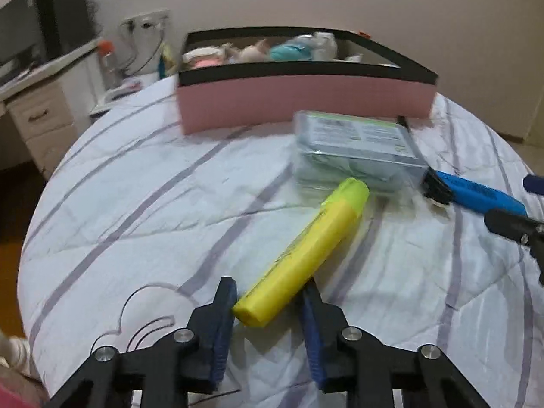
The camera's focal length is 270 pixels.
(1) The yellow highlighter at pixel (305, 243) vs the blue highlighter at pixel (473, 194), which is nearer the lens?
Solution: yellow highlighter
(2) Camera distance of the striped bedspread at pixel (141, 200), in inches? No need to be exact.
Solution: 6
